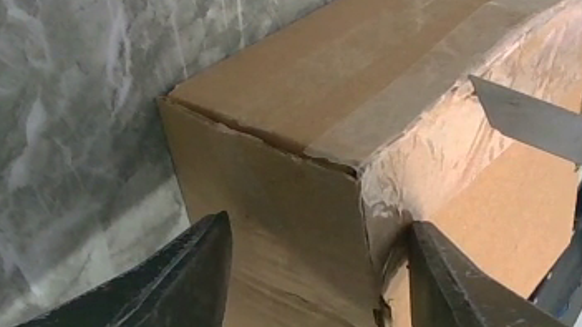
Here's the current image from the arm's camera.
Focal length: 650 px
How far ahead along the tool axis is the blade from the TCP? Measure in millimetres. 7 millimetres
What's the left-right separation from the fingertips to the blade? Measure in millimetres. 46 millimetres to the right
